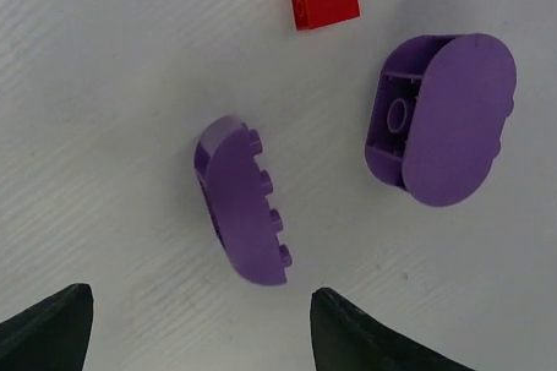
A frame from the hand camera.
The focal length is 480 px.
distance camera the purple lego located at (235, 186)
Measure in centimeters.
16.9

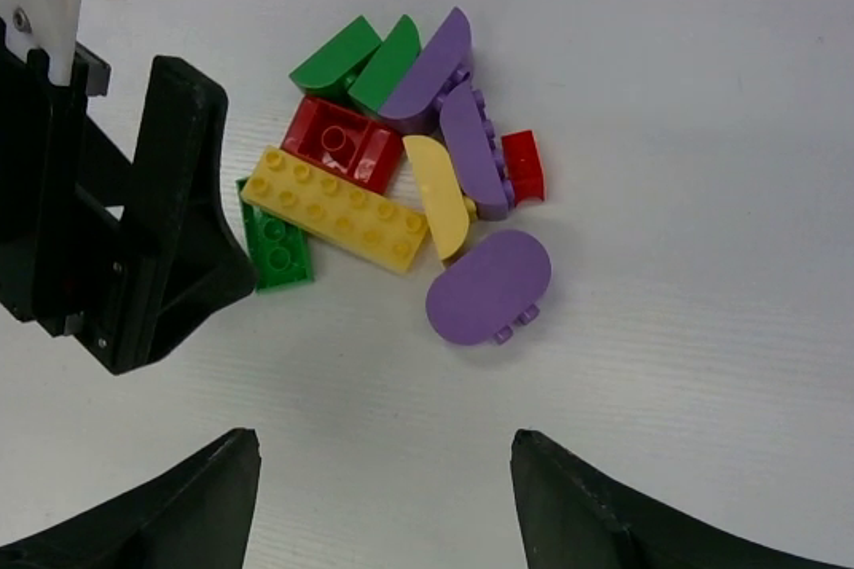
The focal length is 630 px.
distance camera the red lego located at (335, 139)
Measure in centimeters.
32.8

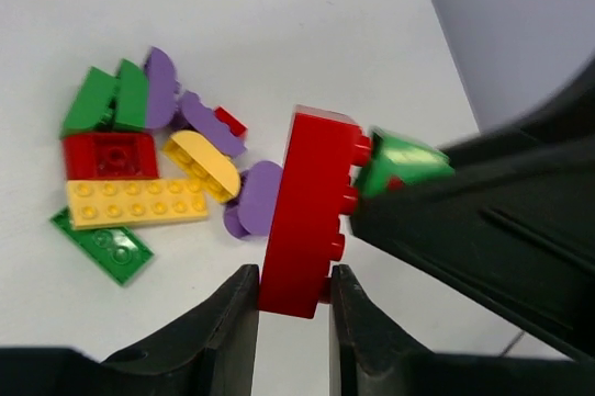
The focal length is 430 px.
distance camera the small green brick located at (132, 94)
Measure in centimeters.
29.6

